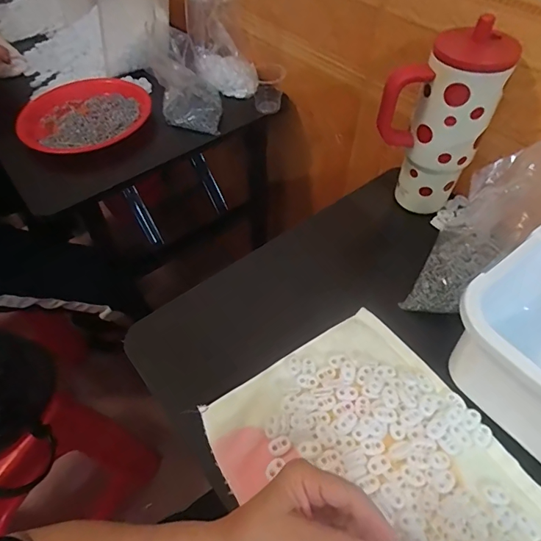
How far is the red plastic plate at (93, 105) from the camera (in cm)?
78.7
